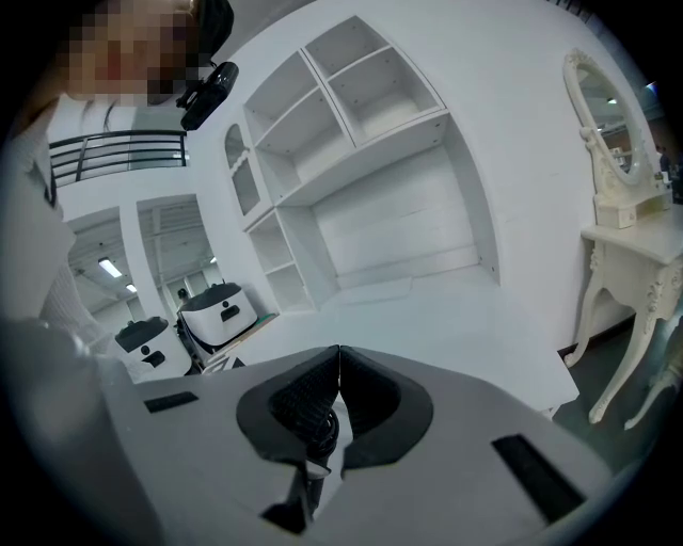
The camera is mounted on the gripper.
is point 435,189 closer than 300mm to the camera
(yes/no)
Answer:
No.
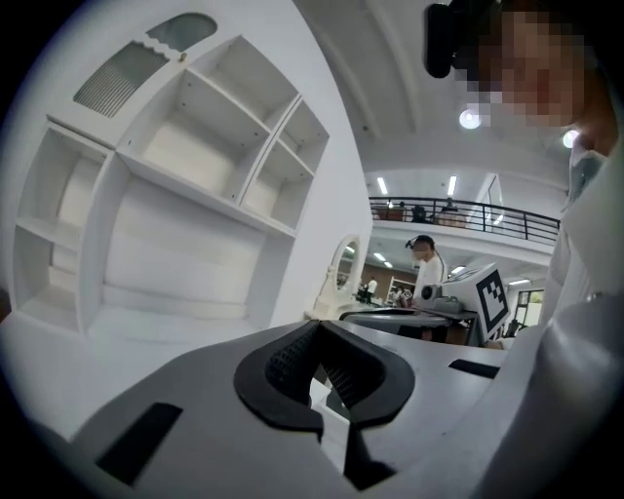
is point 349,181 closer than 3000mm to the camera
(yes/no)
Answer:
Yes.
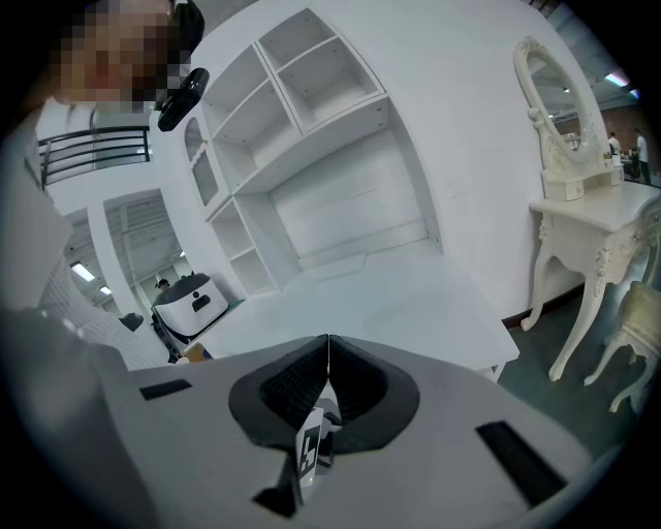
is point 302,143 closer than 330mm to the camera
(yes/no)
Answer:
No.
